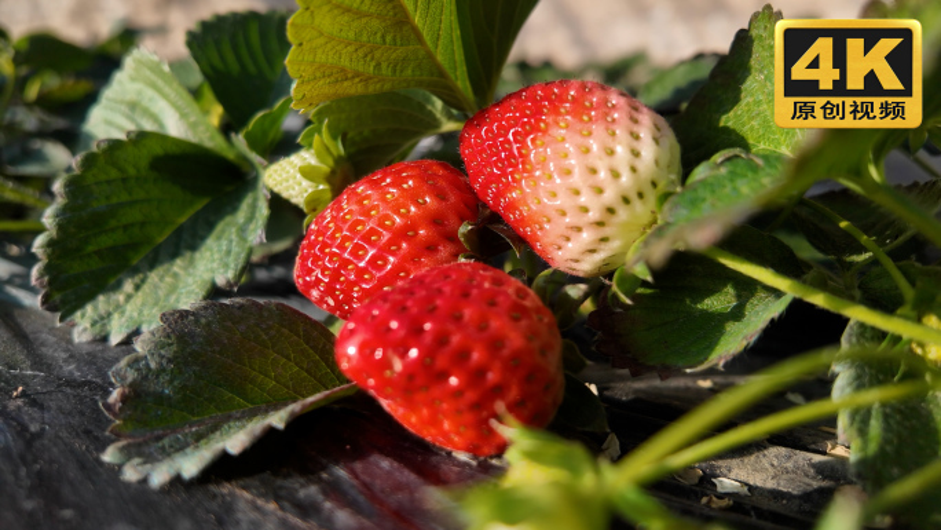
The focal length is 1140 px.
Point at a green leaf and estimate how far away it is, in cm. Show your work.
Position in the image: (216, 384)
Opposite edges: (103, 456), (329, 332)
Apparent size = √((329 - 103)² + (456 - 332)²) = 258 px
Real size ≈ 4.5 cm
Distance = focal length · real size / apparent size = 1140 · 4.5 / 258 = 19.9 cm
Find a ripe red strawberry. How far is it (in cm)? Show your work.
Position in the image: (457, 354)
Opposite edges: (339, 335), (561, 373)
Apparent size = √((561 - 339)² + (373 - 335)²) = 225 px
Real size ≈ 3.6 cm
Distance = focal length · real size / apparent size = 1140 · 3.6 / 225 = 18.2 cm
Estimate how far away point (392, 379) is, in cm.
17.9
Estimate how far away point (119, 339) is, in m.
0.24
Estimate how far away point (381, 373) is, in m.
0.18
